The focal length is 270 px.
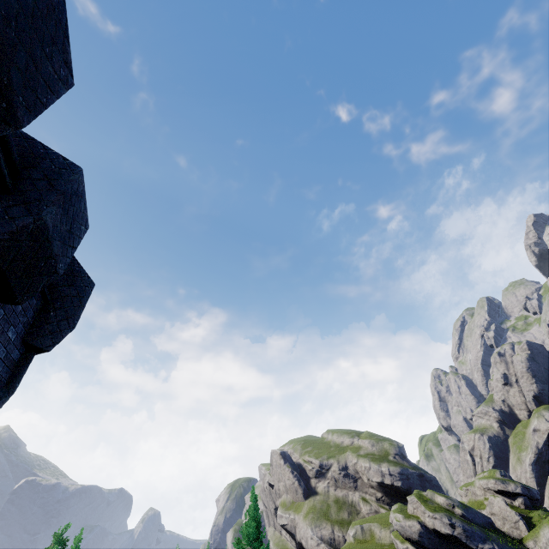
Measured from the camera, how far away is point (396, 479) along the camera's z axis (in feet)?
198

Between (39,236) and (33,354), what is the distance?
2952mm

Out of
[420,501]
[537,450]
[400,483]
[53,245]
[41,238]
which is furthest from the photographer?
[537,450]

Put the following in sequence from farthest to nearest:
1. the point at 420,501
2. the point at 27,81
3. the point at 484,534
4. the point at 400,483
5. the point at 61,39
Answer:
the point at 400,483, the point at 420,501, the point at 484,534, the point at 61,39, the point at 27,81

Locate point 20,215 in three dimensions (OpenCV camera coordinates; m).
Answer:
(-3.10, -0.72, 3.34)

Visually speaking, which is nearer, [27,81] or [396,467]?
[27,81]

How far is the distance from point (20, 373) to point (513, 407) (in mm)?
111174

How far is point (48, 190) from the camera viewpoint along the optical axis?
3715mm

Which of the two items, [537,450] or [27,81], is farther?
[537,450]

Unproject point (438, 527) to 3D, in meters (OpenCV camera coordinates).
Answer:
(23.32, 35.99, 38.97)

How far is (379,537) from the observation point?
4934cm

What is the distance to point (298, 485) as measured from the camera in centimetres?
6850

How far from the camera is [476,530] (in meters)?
37.9

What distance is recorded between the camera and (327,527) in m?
58.5

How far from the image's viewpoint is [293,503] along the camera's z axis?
225ft

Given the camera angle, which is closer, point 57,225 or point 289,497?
point 57,225

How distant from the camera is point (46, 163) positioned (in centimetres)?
396

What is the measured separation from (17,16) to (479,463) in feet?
343

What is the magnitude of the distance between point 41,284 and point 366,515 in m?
80.2

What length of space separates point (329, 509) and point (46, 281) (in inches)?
3158

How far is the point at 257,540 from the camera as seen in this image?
2506 cm

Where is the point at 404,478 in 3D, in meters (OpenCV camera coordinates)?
(28.60, 44.83, 60.41)

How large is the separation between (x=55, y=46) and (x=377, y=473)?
80992 millimetres
